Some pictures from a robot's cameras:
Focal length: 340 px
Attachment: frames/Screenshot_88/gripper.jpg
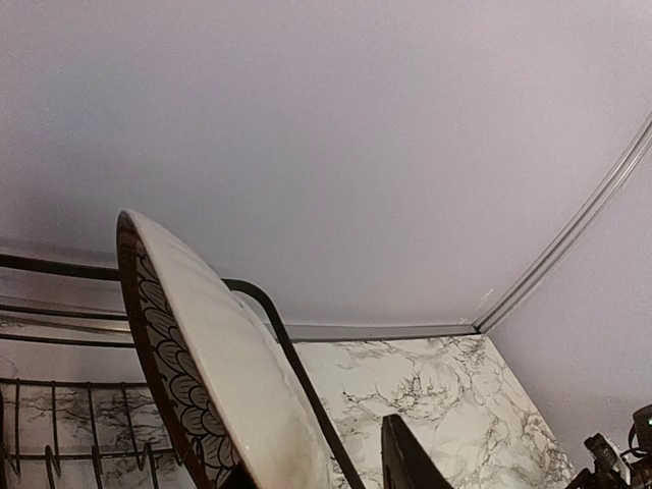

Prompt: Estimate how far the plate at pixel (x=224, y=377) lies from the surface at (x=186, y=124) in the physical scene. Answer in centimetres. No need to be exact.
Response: 21 centimeters.

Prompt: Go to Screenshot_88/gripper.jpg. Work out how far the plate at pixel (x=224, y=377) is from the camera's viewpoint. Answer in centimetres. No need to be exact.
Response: 6 centimeters.

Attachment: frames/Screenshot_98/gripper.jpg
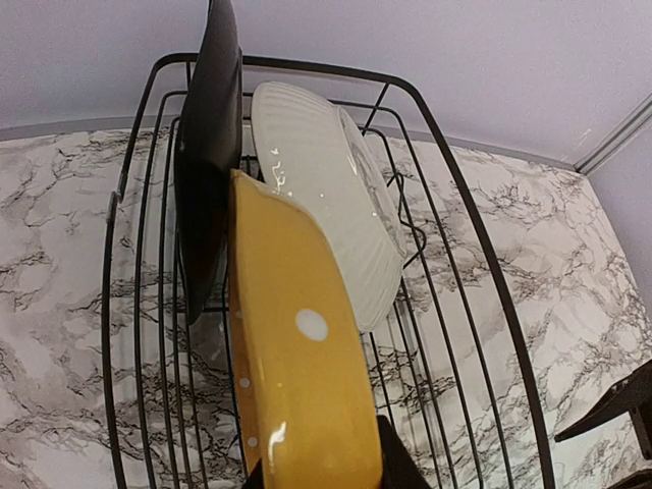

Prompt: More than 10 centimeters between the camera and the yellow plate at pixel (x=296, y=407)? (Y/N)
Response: N.

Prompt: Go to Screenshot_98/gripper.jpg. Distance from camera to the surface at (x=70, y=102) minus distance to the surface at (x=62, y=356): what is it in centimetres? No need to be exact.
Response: 9 centimeters.

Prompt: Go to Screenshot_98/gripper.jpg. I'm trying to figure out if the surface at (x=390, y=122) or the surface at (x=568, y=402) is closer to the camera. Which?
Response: The surface at (x=568, y=402).

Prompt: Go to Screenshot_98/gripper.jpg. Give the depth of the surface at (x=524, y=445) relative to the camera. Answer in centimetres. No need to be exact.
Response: 29 centimeters.

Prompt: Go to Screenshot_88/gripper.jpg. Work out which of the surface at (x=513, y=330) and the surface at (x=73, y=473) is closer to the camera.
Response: The surface at (x=73, y=473).

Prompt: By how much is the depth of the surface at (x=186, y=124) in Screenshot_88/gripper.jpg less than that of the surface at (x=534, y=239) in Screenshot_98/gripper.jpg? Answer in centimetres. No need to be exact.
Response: 24 centimeters.

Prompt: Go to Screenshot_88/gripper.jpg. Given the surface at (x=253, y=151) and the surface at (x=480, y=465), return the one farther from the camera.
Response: The surface at (x=480, y=465).

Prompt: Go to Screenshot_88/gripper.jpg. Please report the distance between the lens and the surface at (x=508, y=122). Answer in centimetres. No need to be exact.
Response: 33 centimeters.

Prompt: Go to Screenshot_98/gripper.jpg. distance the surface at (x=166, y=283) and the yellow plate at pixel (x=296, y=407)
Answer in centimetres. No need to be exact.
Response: 25 centimeters.

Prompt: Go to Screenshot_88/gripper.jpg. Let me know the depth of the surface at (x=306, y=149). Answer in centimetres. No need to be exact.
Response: 27 centimeters.

